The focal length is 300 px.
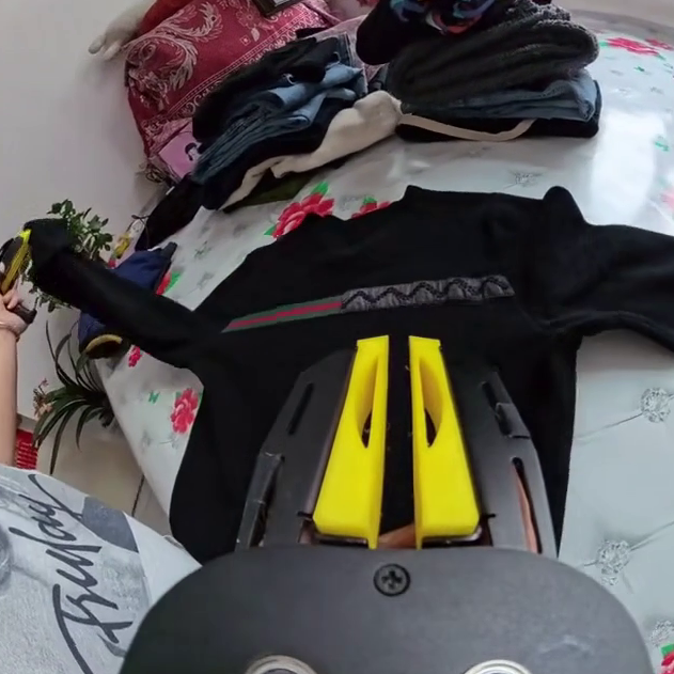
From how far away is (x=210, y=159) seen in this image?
0.68m

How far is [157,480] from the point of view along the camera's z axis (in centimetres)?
50.6

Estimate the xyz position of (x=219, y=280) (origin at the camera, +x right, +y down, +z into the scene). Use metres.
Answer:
(-0.278, -0.132, 0.677)

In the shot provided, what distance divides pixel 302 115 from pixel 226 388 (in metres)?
0.55

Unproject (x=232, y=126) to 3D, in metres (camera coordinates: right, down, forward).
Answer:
(-0.266, -0.500, 0.604)

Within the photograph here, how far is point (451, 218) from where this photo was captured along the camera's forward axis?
40.3 cm

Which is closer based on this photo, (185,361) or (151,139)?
(185,361)

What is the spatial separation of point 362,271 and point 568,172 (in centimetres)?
38.4

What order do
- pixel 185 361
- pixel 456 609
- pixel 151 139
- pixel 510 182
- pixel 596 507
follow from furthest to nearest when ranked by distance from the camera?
1. pixel 151 139
2. pixel 185 361
3. pixel 510 182
4. pixel 596 507
5. pixel 456 609

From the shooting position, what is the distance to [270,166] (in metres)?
0.67

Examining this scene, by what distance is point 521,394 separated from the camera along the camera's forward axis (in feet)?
0.84

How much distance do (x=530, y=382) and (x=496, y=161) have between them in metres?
0.41

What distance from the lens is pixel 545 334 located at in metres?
0.26

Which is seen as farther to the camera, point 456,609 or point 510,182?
point 510,182

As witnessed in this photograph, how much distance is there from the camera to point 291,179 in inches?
26.89

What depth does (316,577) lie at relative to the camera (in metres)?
0.04

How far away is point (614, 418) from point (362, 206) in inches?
20.38

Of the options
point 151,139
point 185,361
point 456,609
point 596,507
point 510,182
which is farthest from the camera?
point 151,139

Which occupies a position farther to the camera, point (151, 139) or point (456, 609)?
point (151, 139)

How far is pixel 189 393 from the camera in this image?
0.55m

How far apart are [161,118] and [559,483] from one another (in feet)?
6.05

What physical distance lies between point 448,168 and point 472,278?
279 millimetres

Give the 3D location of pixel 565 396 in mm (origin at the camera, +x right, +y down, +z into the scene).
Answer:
(215, 56, 226)
